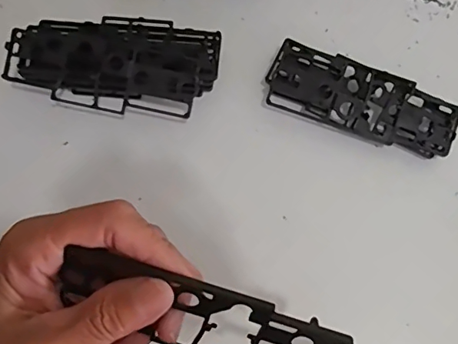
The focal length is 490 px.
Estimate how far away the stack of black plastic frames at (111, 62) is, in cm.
32.8
